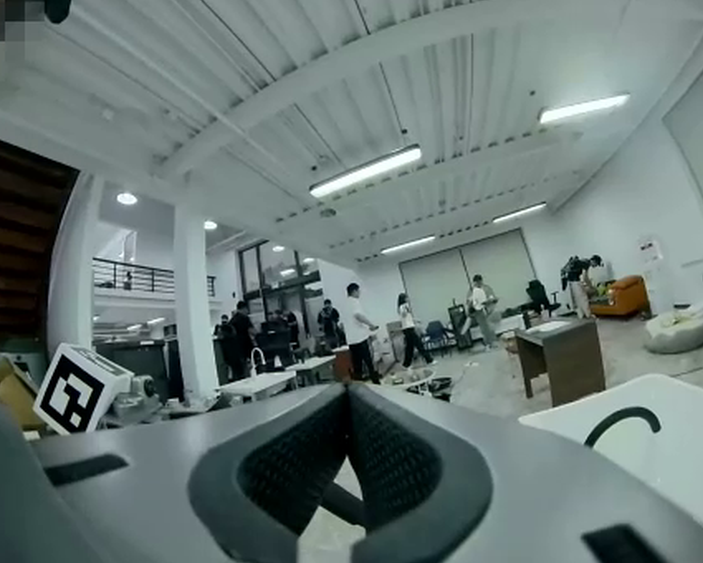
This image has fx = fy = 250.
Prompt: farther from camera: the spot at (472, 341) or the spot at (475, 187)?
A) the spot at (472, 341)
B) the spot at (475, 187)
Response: A) the spot at (472, 341)

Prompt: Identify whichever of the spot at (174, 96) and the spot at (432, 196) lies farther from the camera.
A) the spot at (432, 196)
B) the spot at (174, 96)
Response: A) the spot at (432, 196)

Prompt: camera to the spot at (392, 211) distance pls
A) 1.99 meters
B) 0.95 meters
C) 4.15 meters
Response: C) 4.15 meters

